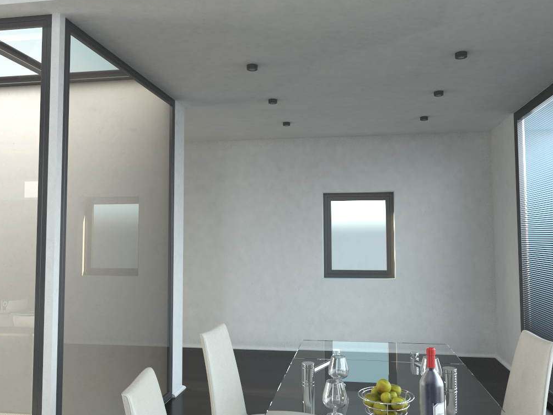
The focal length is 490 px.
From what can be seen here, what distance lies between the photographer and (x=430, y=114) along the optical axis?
16.7 feet

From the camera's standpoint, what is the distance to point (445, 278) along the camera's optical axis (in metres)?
5.93

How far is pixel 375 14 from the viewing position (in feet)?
9.16

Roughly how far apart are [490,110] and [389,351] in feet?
10.1

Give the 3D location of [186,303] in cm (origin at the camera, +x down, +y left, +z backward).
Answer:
(126, 119, -643)

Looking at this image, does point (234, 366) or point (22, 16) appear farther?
point (22, 16)

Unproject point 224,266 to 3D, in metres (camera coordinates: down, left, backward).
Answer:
(0.77, 0.68, -6.38)

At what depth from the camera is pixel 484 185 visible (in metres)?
5.93

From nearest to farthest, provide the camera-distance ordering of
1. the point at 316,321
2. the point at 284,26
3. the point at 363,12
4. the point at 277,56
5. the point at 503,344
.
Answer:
1. the point at 363,12
2. the point at 284,26
3. the point at 277,56
4. the point at 503,344
5. the point at 316,321

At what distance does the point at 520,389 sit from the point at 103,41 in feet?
10.2

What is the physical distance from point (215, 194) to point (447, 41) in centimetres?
390

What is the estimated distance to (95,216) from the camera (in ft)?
10.3

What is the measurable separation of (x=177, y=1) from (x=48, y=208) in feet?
4.38

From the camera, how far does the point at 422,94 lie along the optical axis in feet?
14.3

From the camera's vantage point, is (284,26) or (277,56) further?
(277,56)

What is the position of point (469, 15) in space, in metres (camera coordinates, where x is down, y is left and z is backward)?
(-1.11, -1.11, -2.82)

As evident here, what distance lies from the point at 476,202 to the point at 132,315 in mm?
4271

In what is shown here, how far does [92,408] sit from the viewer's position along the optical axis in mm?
3070

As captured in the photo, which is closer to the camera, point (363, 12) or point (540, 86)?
point (363, 12)

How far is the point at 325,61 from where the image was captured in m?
3.55

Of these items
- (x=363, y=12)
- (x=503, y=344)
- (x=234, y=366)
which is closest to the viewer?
(x=234, y=366)

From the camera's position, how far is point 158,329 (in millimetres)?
4111

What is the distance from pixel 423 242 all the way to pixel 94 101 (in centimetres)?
428
